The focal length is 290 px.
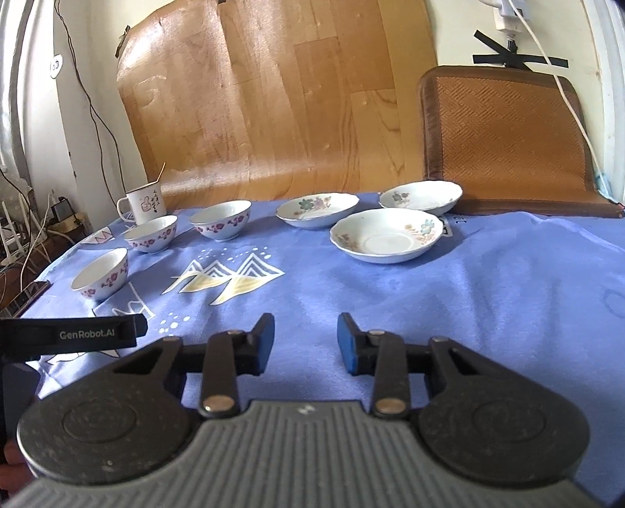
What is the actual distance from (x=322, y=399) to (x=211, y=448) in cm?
12.5

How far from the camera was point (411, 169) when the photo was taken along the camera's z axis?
0.52 meters

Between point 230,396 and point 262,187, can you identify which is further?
point 262,187

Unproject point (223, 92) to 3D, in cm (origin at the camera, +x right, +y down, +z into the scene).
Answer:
(-18.3, -35.5, 56.8)

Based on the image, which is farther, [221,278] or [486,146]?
[486,146]

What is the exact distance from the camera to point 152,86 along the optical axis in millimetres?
586

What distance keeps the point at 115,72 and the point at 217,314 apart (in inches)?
32.30

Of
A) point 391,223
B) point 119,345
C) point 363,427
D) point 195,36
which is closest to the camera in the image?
point 363,427

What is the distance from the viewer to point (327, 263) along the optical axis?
29.4cm

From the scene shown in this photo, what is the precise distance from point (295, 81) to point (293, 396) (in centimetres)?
56.0

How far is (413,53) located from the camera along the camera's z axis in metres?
0.42

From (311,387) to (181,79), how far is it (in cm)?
70.6

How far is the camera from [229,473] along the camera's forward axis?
0.121ft

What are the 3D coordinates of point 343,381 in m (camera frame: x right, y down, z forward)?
(0.023, 0.079, 0.162)

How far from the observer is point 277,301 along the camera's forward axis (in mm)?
250

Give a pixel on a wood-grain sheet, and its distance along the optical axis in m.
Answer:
(274,98), 0.548 m

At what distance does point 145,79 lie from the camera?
0.58 meters

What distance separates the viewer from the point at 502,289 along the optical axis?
0.20 metres
